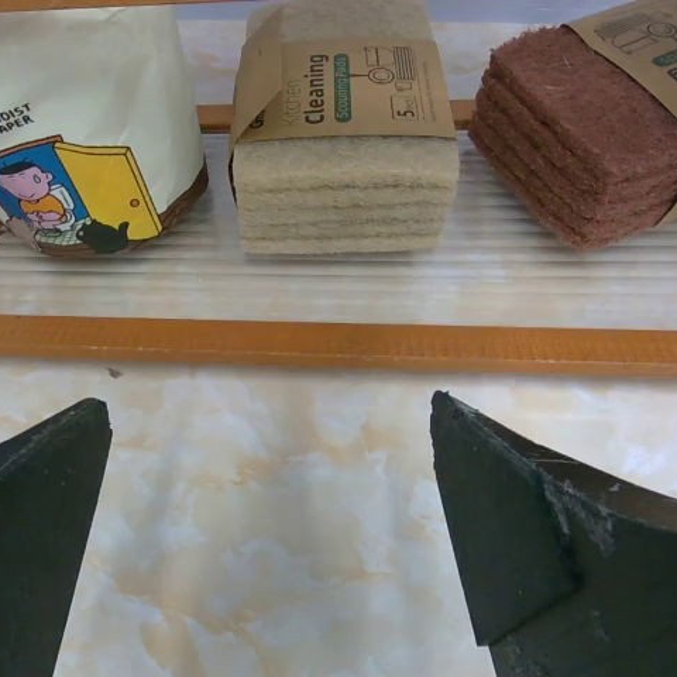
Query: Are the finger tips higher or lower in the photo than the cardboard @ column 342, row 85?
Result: Lower.
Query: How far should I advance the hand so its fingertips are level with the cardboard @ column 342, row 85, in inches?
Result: About 7.0 in.
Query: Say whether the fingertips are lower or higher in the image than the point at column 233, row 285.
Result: Lower.
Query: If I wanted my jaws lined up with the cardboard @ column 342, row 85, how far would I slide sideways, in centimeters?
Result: Right by 3.5 cm.
